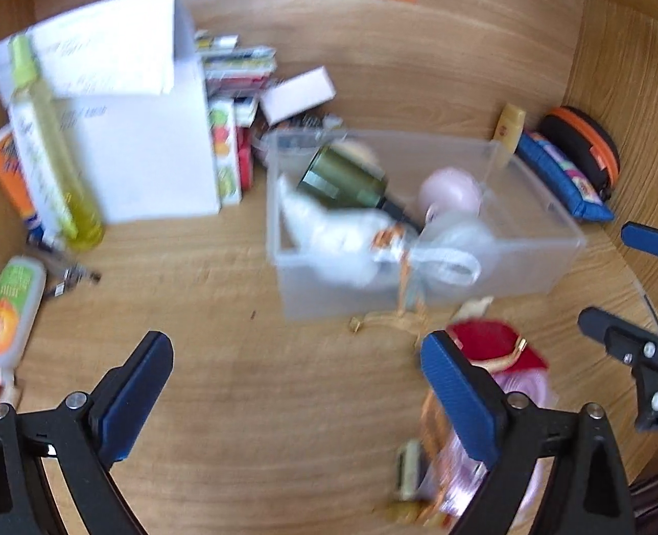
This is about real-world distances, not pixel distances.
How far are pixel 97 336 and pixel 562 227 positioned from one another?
397mm

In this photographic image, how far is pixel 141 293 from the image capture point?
220mm

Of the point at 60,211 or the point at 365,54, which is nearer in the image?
the point at 60,211

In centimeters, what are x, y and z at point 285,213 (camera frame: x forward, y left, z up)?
(20.5, 2.9, 3.6)

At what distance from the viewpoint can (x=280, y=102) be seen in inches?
10.81

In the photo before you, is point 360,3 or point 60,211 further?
point 360,3

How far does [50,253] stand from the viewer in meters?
0.218

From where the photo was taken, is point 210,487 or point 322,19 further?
point 322,19

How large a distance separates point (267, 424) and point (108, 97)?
0.905ft

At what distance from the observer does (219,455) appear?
0.502ft

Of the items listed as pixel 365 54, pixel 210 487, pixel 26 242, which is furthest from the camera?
pixel 365 54

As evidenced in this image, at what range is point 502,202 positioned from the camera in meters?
0.310

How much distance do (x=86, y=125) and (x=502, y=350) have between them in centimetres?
36.5

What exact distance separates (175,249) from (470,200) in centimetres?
26.1

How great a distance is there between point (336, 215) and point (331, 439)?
5.39 inches

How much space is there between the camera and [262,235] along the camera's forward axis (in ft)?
0.910

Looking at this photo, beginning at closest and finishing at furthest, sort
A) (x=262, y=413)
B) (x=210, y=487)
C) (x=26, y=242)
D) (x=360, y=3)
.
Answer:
(x=210, y=487) < (x=262, y=413) < (x=26, y=242) < (x=360, y=3)

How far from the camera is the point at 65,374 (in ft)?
0.526

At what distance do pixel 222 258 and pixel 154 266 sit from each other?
62mm

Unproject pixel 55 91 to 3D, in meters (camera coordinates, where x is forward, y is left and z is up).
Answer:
(0.146, 0.213, 0.137)

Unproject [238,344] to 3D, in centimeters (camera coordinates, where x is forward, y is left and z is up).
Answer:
(20.5, 6.1, -5.4)

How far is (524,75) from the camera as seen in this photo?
1.133ft

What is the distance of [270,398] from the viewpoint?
18.3 centimetres
